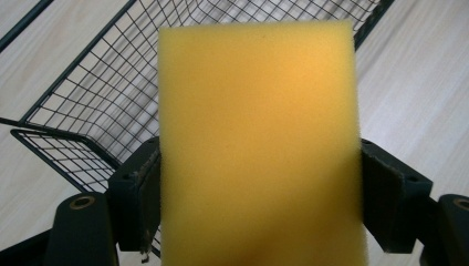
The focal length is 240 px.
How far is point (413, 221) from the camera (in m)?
0.068
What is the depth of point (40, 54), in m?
0.244
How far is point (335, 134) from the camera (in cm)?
7.9
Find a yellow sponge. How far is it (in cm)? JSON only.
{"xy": [261, 185], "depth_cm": 7.8}
